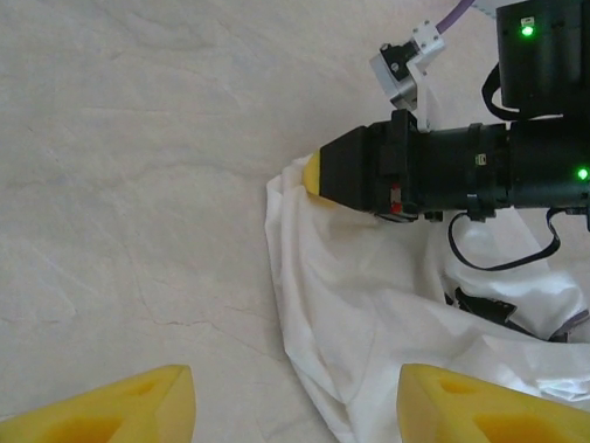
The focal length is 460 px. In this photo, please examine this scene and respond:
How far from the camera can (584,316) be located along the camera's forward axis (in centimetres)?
36.0

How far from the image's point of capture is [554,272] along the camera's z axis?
359 mm

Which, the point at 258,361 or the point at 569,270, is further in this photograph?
the point at 569,270

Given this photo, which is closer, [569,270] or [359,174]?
[359,174]

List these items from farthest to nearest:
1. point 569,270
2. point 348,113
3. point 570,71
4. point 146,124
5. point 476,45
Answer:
point 476,45 > point 569,270 > point 348,113 > point 146,124 > point 570,71

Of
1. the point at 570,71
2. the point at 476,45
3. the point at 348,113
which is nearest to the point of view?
the point at 570,71

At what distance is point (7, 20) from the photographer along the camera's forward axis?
0.32m

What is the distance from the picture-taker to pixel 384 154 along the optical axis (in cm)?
29.0

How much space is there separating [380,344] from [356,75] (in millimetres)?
269

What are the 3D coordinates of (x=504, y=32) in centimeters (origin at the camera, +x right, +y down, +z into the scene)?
(11.1, -10.1, 24.2)

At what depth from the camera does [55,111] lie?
313 mm

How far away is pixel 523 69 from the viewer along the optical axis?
0.781 feet

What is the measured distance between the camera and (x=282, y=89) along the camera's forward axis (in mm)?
407

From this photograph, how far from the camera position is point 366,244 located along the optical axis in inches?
14.45

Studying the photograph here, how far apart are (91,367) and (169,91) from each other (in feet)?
0.68

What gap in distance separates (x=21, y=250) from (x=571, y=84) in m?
0.32

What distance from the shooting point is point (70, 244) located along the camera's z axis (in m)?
0.29

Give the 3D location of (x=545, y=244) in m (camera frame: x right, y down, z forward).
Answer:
(0.269, 0.025, 0.492)

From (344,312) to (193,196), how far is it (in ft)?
0.45

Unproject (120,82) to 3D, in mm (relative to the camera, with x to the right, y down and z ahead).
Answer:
(-131, -105, 341)

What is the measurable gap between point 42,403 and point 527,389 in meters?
0.30

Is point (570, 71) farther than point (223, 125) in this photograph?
No

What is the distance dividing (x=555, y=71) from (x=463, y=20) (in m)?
0.40
